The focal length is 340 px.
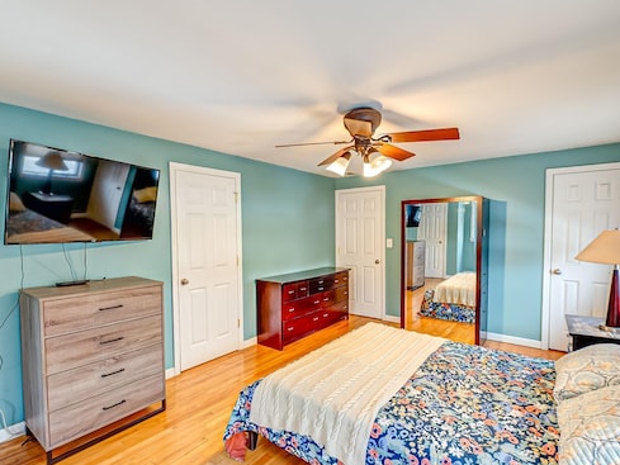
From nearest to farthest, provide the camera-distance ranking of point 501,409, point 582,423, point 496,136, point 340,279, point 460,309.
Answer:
point 582,423 → point 501,409 → point 496,136 → point 460,309 → point 340,279

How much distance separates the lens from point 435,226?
4.22 meters

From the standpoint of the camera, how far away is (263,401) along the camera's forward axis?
1990 mm

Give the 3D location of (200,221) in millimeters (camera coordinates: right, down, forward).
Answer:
(-1167, -117, 3517)

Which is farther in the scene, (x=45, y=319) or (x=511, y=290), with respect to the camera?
(x=511, y=290)

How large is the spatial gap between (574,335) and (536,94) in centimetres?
178

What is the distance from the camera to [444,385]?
2.00 meters

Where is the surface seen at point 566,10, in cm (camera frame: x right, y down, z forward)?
(103, -90, 145)

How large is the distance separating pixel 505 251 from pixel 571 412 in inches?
116

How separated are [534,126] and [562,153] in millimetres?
1248

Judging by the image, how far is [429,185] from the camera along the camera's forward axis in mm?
4732

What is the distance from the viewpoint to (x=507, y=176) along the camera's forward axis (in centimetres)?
418

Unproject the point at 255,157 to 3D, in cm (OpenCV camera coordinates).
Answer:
(-67, -89, 402)

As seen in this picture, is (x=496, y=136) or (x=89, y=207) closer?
(x=89, y=207)

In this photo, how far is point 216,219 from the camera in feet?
12.1

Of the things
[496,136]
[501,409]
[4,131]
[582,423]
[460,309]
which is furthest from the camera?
[460,309]

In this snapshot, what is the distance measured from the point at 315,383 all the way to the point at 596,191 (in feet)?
12.1

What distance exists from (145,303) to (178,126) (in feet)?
4.79

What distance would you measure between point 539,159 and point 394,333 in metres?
2.75

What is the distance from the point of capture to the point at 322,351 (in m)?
2.50

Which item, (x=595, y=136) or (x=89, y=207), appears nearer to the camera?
(x=89, y=207)

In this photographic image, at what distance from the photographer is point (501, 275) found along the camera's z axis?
13.9 feet

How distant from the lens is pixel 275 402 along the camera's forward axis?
1951 mm
